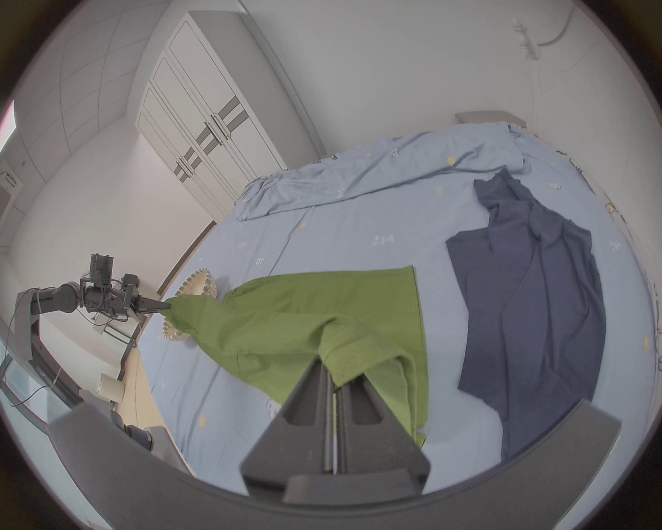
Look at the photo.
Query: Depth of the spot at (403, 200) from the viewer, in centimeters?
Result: 46.5 cm.
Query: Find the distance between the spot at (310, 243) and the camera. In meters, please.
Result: 0.515 m.
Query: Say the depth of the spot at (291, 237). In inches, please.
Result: 22.7 in.
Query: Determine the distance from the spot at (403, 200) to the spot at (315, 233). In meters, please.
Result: 0.274 m.
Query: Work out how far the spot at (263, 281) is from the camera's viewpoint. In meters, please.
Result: 0.472 m.
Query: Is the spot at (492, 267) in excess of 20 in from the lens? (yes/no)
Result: No.
